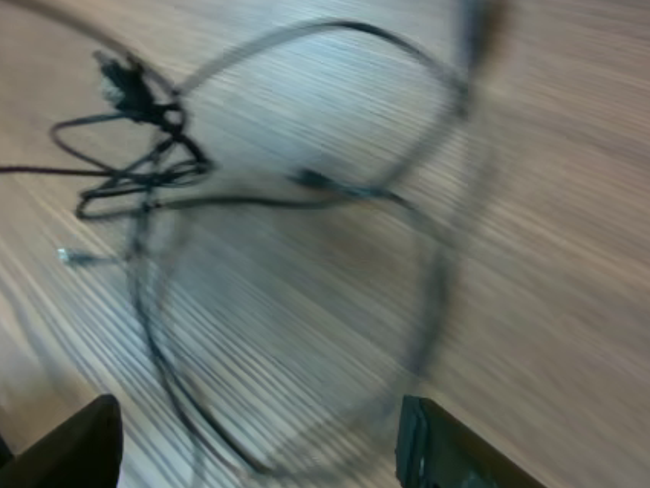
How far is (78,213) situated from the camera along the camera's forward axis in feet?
1.277

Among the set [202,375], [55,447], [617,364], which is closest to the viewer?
[55,447]

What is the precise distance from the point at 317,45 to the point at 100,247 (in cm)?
22.4

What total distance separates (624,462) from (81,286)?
36.1 cm

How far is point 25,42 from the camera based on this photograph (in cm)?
44.6

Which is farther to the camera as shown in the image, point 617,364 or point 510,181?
point 510,181

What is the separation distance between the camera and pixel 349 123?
28.7 centimetres

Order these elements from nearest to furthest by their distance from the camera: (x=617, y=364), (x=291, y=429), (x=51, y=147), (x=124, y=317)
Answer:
(x=617, y=364) → (x=291, y=429) → (x=124, y=317) → (x=51, y=147)

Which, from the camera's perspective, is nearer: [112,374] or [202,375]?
[202,375]

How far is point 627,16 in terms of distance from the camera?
23.2 centimetres

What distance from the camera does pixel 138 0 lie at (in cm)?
37.7

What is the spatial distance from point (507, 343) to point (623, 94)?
0.399 feet

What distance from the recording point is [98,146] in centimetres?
38.5

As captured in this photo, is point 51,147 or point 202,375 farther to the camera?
point 51,147

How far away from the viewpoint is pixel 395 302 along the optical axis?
0.268 m

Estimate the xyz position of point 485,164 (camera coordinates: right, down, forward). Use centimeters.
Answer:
(7.8, -3.9, 25.4)

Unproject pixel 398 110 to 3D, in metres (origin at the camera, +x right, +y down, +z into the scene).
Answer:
(0.039, -0.073, 0.276)

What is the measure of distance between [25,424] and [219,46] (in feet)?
1.162

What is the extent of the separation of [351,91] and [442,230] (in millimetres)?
97

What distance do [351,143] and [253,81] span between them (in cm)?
8.6

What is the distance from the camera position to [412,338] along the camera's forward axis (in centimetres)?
26.3

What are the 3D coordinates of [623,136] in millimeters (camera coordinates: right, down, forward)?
(128, -47, 230)

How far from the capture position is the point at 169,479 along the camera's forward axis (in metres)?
0.326
